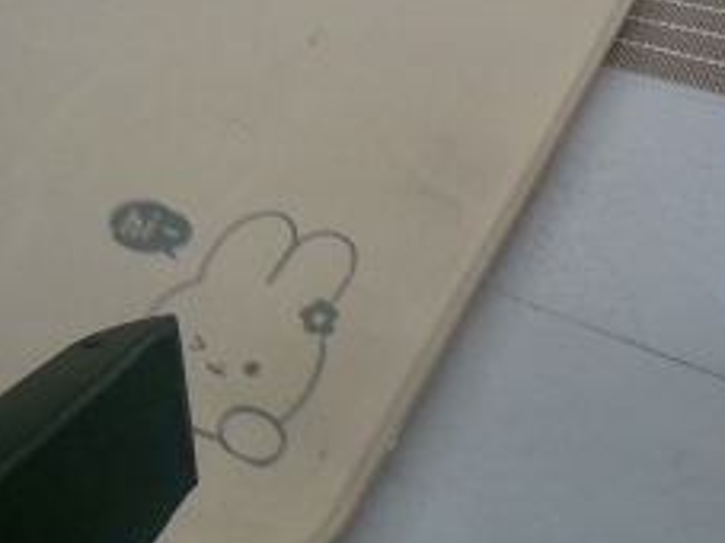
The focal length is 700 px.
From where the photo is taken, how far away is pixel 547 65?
23.6 cm

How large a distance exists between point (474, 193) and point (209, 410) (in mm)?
101

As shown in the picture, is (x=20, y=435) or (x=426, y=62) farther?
(x=426, y=62)

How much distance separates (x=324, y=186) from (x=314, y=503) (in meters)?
0.10

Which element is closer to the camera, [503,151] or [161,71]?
[503,151]

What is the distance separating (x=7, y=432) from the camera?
0.224 feet

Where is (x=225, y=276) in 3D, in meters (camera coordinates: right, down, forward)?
(-0.042, 0.002, 0.225)

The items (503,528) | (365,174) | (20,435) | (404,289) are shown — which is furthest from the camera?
(365,174)

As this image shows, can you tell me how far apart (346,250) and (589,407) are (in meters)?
0.09

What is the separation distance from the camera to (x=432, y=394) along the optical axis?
0.617ft

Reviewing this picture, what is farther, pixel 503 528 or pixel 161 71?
pixel 161 71

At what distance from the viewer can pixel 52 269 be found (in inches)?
9.59

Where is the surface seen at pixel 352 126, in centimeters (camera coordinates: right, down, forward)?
(-0.2, -5.0, 24.4)

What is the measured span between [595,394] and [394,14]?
0.549 feet

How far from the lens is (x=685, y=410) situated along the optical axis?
16.8 centimetres

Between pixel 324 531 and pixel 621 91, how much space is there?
0.548 ft

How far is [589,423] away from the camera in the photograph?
0.568 ft

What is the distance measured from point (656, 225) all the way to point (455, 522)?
0.10m

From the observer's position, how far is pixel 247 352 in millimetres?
208

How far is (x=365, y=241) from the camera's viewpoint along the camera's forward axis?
218 millimetres

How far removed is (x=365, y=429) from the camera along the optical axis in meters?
0.19

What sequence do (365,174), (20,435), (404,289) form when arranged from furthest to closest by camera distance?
(365,174) → (404,289) → (20,435)

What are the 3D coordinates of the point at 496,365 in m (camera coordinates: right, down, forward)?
(0.037, 0.026, 0.188)
